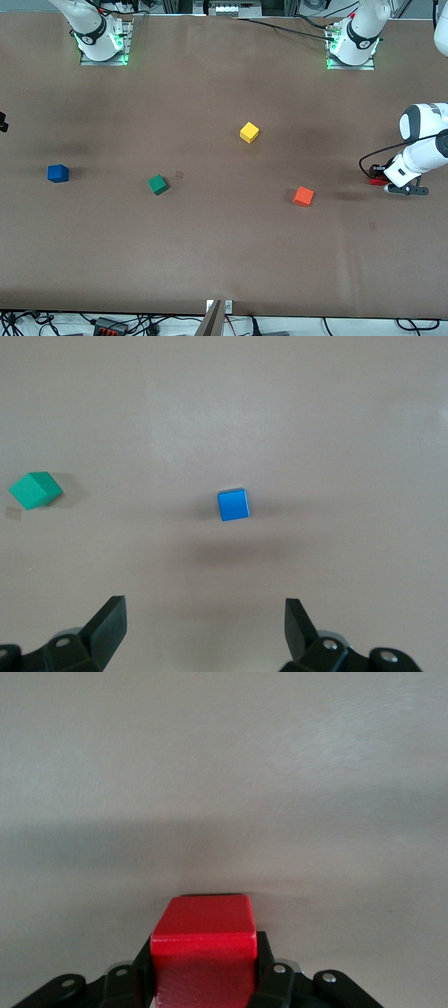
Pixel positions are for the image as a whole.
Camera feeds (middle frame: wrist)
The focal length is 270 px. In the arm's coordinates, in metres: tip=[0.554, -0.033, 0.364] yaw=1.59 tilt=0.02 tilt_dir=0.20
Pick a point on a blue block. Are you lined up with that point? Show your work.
Blue block: at (232, 505)
Where the gripper would land: (217, 510)
Offset right in the image ≈ 0.027 m
Offset up in the image ≈ 0.015 m
Image right, in the arm's axes = (cos(yaw), sin(yaw)) = (cos(1.59), sin(1.59)) = (-0.019, 1.000)
Image up, in the arm's axes = (-sin(yaw), cos(yaw)) = (-1.000, -0.019)
Move = offset right × image right + offset up × image up = 0.027 × (-0.019, 1.000) + 0.015 × (-1.000, -0.019) = (-0.016, 0.027) m
New position = tip + move = (0.554, -0.033) + (-0.016, 0.027) = (0.538, -0.006) m
Distance to move = √((-0.016)² + 0.027²) = 0.031 m
Lined up (within 0.02 m)? 0.031 ≥ 0.02, so no
